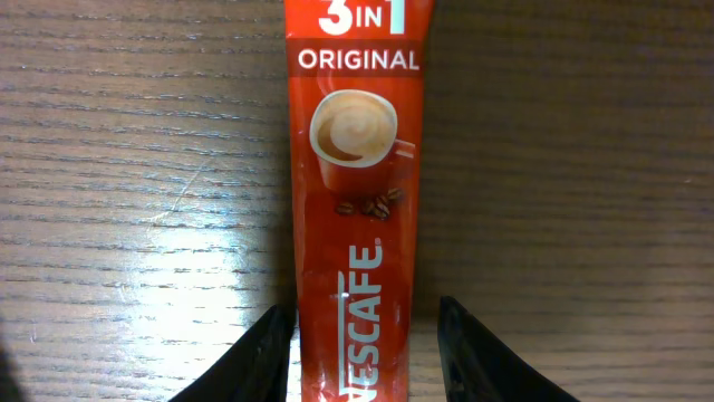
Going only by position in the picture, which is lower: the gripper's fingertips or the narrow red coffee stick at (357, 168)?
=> In the picture, the gripper's fingertips appear lower than the narrow red coffee stick at (357, 168).
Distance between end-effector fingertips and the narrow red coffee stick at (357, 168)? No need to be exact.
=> 5 centimetres in a straight line.
